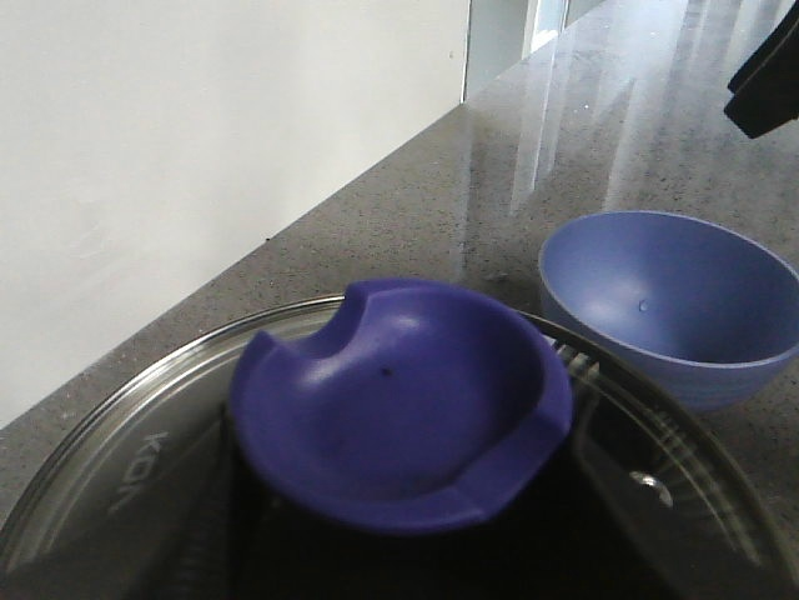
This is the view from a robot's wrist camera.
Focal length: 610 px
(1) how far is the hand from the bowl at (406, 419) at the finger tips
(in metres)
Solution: 0.008
